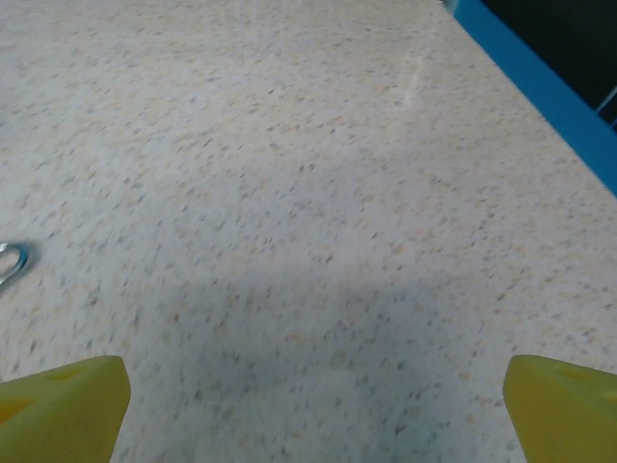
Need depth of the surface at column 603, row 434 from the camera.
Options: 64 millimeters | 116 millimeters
64 millimeters
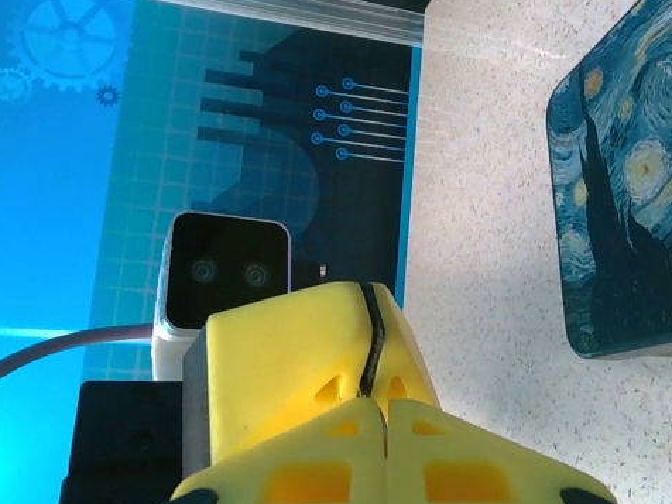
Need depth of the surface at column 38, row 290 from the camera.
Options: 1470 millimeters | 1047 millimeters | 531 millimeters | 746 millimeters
746 millimeters
